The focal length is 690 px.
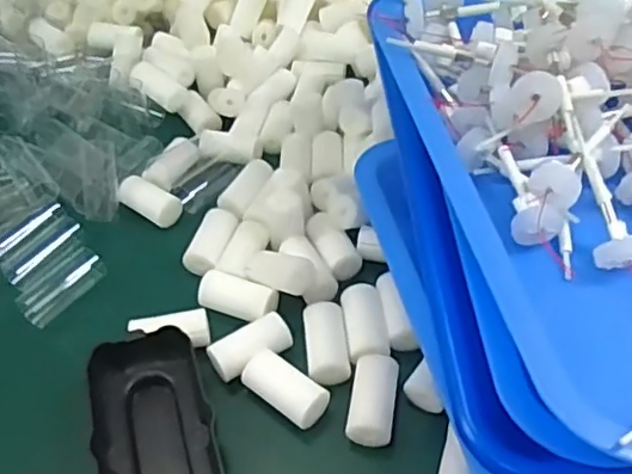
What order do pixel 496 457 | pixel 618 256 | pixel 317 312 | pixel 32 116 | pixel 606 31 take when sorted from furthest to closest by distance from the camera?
1. pixel 32 116
2. pixel 317 312
3. pixel 606 31
4. pixel 618 256
5. pixel 496 457

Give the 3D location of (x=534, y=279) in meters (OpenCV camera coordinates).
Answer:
(0.092, 0.018, 0.291)

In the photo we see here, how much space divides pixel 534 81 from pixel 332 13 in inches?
10.77

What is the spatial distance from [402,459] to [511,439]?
0.075 m

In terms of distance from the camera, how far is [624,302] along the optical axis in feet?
0.922

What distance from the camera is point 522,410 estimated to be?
0.837 feet

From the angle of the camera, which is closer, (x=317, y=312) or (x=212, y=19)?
(x=317, y=312)

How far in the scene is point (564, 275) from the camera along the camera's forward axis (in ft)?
0.956

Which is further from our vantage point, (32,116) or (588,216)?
(32,116)

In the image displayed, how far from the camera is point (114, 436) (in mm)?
311

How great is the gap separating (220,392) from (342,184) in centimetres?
14.0

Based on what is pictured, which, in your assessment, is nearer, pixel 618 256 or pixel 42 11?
pixel 618 256

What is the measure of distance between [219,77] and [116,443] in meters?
0.297

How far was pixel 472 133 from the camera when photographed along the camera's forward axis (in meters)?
0.322

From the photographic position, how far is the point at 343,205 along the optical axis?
1.298 ft

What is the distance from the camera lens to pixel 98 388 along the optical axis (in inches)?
12.67

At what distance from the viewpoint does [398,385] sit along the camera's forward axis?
32.9cm

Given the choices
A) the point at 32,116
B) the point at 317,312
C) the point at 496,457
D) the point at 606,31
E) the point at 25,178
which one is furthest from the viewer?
the point at 32,116

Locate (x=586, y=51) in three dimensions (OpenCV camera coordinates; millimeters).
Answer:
(123, -84, 321)

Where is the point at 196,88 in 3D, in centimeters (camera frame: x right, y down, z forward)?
(-9.1, -11.2, 52.5)

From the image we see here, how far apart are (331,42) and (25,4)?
261 millimetres

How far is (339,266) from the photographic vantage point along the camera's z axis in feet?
1.253

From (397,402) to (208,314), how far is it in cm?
11.2
